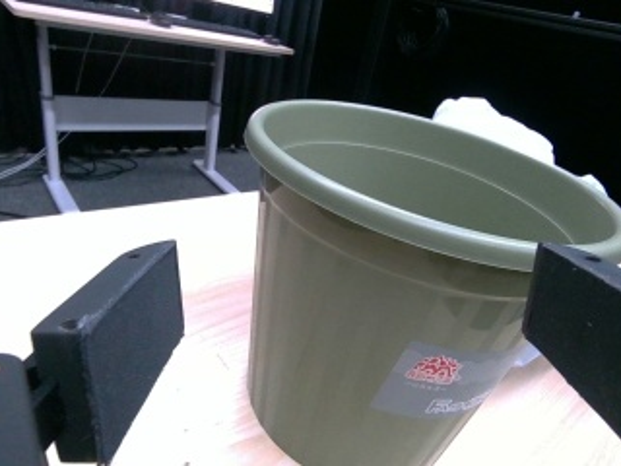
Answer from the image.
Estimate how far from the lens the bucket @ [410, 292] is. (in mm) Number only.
177
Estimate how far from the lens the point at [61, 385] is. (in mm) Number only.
63
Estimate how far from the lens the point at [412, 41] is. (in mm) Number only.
1684
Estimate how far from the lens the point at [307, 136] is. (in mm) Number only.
303
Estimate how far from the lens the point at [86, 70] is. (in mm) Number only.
1926
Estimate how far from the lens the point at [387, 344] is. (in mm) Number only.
196
